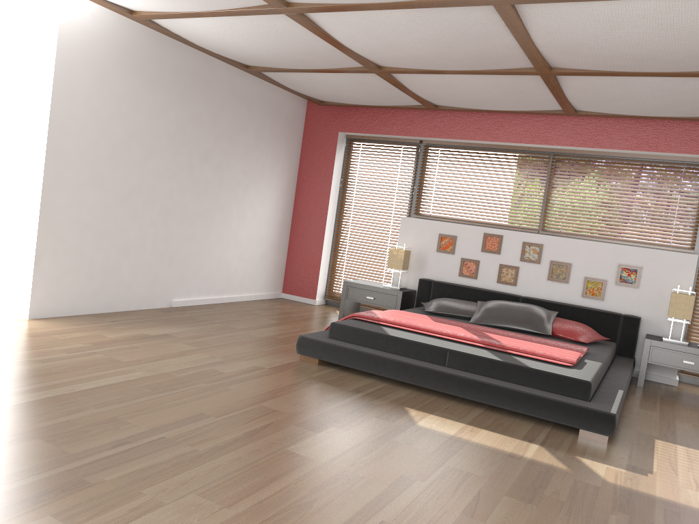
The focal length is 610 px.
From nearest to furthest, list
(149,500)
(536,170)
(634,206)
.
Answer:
1. (149,500)
2. (634,206)
3. (536,170)

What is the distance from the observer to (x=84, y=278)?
4.97 meters

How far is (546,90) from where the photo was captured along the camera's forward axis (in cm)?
502

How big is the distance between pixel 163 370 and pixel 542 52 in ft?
10.6

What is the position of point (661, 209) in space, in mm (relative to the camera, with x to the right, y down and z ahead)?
(3014, -511, 5843)

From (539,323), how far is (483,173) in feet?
6.56

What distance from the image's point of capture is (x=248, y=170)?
261 inches

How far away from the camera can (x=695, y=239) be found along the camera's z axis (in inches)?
224

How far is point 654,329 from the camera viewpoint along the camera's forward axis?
557 centimetres

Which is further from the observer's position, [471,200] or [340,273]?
[340,273]

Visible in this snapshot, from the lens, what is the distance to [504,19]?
3.54 metres

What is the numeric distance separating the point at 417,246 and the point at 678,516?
4262 mm

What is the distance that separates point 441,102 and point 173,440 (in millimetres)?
4396

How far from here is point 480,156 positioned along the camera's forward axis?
21.7 ft

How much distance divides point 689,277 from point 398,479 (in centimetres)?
409

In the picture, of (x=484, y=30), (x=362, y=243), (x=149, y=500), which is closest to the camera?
(x=149, y=500)

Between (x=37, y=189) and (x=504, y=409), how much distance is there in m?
3.71

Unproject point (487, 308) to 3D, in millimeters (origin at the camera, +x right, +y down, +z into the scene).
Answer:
(1257, 425, 5506)

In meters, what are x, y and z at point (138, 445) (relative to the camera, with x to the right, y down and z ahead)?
(-0.90, 0.78, 2.59)

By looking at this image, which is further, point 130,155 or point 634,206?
point 634,206

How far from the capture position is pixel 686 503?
9.14ft

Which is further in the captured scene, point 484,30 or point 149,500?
point 484,30

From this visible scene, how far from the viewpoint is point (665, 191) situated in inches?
229
